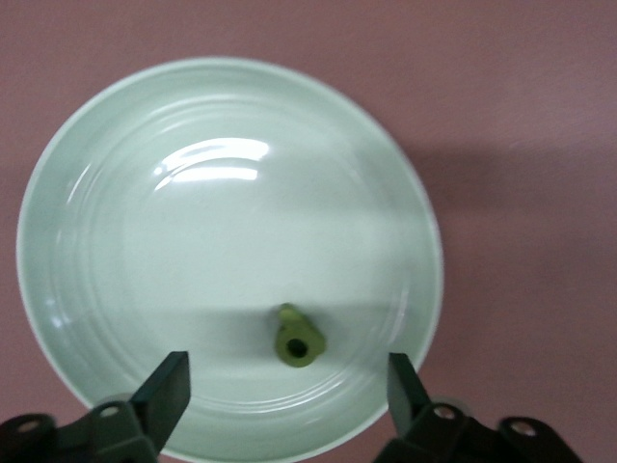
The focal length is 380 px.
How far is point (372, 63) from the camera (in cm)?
17.6
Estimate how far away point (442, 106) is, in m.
0.178
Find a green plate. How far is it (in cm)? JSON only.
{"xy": [116, 193], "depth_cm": 18.8}
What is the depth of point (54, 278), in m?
0.189
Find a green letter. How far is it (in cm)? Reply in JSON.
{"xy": [296, 339], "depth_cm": 19.9}
